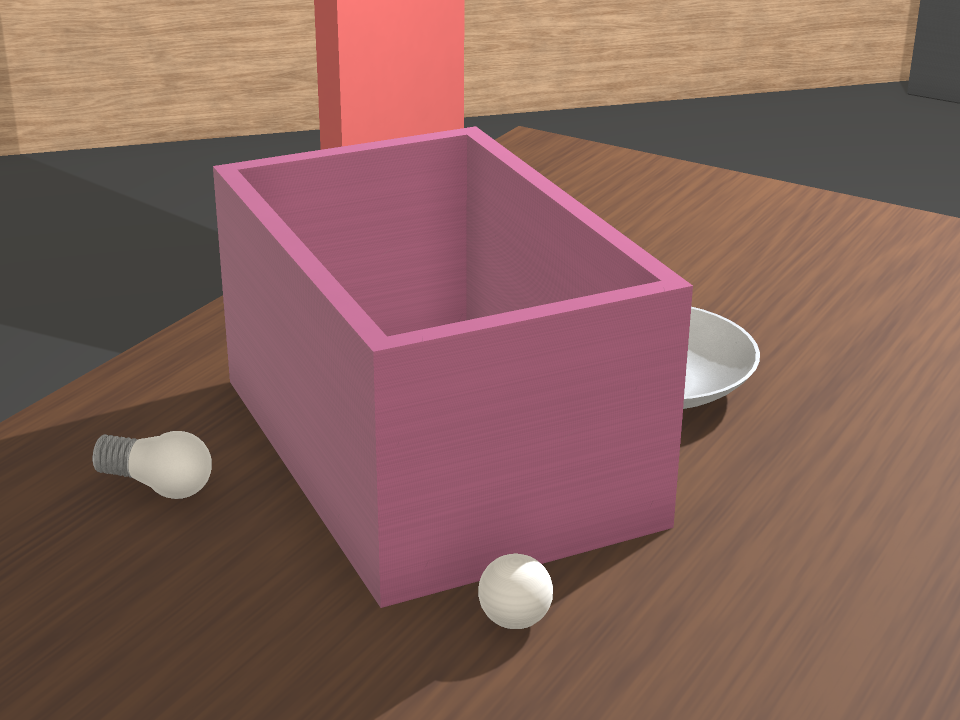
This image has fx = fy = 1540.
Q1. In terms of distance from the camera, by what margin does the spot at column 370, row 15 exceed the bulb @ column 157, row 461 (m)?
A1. 1.31

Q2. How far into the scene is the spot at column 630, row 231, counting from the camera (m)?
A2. 1.39

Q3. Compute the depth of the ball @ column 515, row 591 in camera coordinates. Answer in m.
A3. 0.86

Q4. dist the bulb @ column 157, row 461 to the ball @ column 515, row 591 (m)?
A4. 0.26

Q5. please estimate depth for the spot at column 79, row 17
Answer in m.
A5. 3.45

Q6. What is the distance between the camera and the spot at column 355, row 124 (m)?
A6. 2.33

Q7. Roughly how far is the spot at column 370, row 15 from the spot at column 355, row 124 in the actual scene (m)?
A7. 0.16

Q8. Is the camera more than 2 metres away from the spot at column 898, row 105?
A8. Yep

